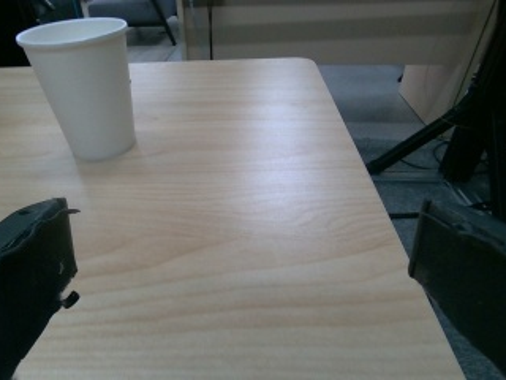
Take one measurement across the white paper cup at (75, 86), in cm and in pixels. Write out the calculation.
Physical span ~ 10.7 cm
Edge pixels: (70, 21), (81, 158)
Span in the image = sqrt((81 - 70)**2 + (158 - 21)**2) = 137 px
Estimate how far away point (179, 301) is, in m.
0.16
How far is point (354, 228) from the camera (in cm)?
19.4
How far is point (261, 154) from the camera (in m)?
0.27
